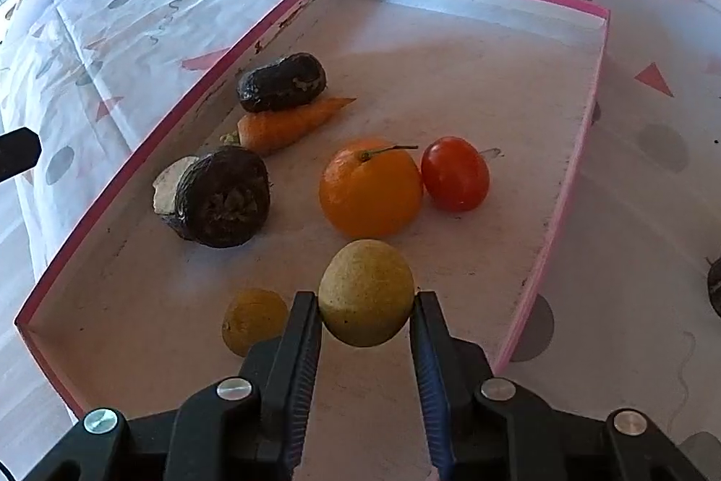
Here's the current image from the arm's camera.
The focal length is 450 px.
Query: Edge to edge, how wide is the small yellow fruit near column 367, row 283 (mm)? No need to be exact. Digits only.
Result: 24
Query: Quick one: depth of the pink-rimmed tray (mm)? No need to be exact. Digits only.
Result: 236
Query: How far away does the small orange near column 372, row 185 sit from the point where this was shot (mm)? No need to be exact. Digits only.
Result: 163
